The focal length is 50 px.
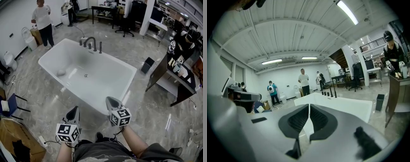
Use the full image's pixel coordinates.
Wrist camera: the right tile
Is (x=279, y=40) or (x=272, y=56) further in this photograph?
(x=272, y=56)

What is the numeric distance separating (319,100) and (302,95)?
2182mm

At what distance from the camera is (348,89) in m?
2.150

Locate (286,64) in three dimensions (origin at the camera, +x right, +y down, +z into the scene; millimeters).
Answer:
(-1767, -1251, 3260)

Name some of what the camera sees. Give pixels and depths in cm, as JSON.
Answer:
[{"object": "tallest post", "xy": [335, 92], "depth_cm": 82.1}]

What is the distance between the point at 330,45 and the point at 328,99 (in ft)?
11.349

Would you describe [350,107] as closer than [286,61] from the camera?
Yes

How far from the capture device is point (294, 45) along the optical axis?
6.639 ft

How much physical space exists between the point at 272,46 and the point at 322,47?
287.8 cm

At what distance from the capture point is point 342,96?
190.0cm

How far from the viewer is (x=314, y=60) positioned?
4.675 meters

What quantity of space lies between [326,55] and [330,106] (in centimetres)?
428.3

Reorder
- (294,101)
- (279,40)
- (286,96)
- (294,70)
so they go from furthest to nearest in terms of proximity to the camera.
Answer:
(294,70)
(286,96)
(279,40)
(294,101)

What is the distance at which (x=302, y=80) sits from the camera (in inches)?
99.93

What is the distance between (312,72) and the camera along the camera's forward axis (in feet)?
15.548

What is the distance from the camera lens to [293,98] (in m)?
3.642

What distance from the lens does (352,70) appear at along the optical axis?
2650 millimetres

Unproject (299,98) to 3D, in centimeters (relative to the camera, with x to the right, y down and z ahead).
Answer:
(-32.3, 54.2, 138.5)
